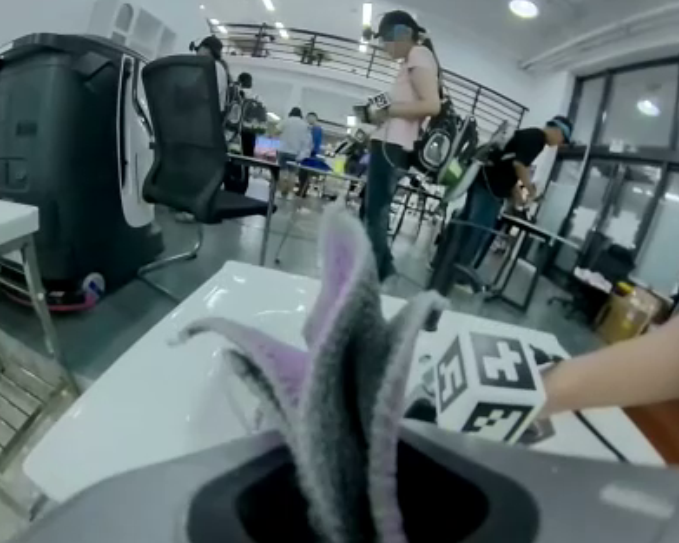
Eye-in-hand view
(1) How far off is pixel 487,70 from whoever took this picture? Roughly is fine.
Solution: 4.6m
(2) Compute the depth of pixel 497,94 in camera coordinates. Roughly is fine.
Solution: 4.8m
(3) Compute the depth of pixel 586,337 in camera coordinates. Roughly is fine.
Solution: 2.1m
